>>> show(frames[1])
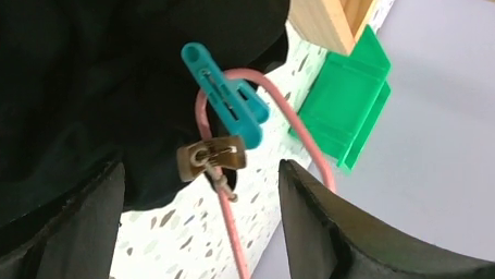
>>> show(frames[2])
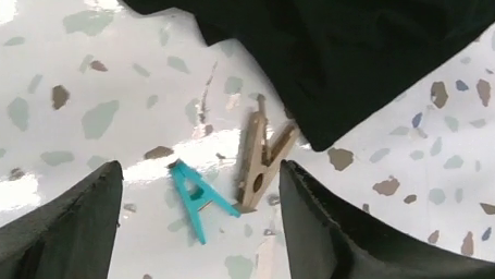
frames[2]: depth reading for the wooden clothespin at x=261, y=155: 10 inches.
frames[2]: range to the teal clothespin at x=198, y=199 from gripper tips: 4 inches.
